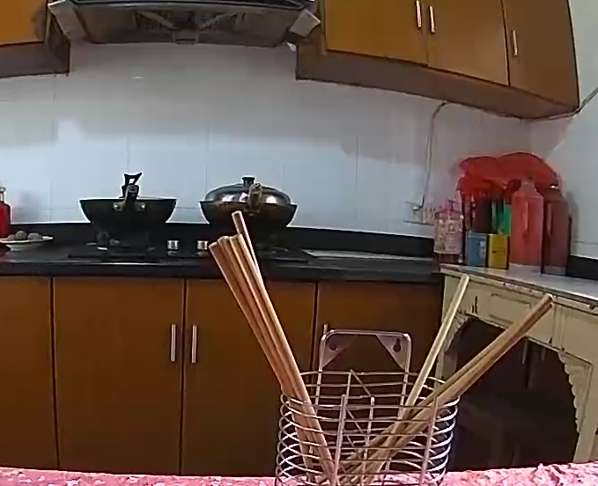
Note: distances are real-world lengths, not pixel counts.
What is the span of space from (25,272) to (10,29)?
2.768 feet

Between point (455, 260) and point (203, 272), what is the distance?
115.0cm

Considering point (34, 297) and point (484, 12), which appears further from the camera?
point (484, 12)

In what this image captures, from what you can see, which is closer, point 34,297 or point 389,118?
point 34,297

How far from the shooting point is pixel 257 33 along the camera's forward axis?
1945mm

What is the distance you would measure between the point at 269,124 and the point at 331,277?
0.795 metres

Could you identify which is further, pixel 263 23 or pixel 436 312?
pixel 263 23

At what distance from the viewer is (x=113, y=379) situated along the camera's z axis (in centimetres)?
144.5

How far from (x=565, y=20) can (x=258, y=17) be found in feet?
4.340

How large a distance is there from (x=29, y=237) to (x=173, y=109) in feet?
2.382

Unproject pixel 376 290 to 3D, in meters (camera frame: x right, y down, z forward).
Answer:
(0.232, 0.137, 1.616)

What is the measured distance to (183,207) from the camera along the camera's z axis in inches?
80.07

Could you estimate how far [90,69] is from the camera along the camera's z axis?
194.5cm

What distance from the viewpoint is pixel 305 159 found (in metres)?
2.141

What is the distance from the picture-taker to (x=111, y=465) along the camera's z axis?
57.42 inches

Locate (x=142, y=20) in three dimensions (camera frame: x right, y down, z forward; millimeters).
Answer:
(-502, -804, 1754)

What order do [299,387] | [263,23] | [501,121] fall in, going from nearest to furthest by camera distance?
[299,387] < [263,23] < [501,121]

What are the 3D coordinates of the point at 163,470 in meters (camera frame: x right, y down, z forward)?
(-0.399, 0.683, 1.498)

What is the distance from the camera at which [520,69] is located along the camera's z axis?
1956 mm

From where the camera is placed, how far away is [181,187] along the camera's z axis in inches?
79.96

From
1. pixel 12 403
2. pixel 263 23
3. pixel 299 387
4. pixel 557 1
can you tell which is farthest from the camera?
pixel 557 1

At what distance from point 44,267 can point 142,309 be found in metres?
0.302

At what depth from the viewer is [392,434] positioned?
0.414 m
